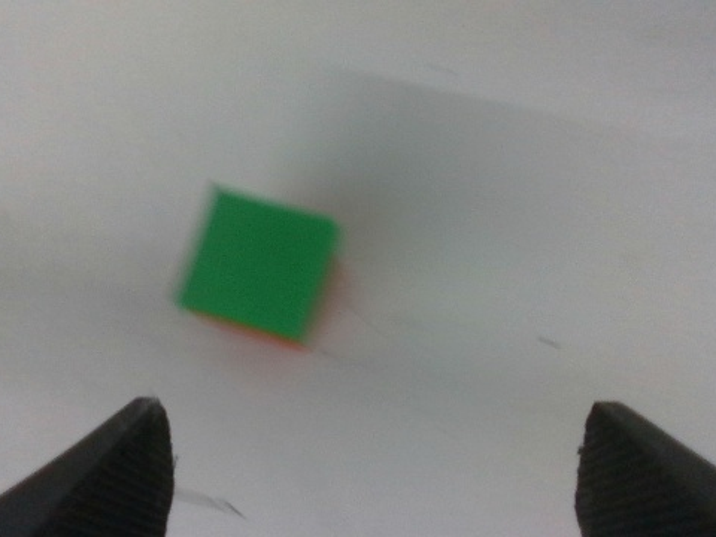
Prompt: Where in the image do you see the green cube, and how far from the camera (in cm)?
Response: column 260, row 264, 25.7 cm

